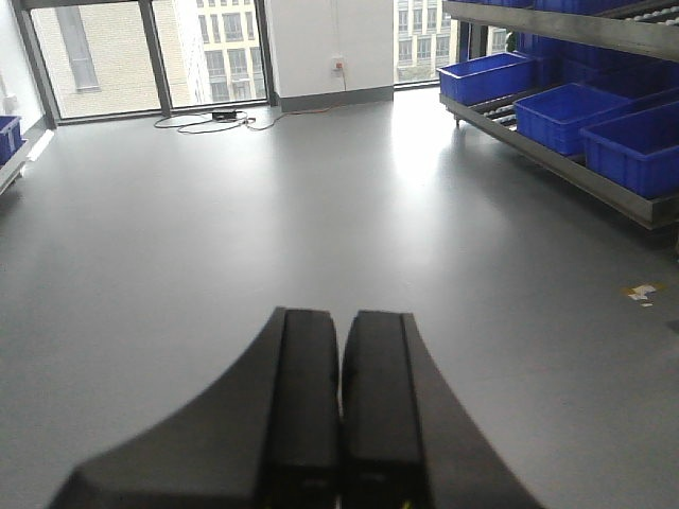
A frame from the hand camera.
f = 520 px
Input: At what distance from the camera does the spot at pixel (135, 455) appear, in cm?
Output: 7.2 centimetres
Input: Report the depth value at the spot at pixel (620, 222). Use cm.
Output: 197.3 centimetres
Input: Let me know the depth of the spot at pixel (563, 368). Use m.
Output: 1.346 metres
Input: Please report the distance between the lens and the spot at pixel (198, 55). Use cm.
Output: 394.4 centimetres
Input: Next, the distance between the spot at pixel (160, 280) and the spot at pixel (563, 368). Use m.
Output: 1.319 metres
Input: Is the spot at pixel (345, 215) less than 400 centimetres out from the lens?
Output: Yes
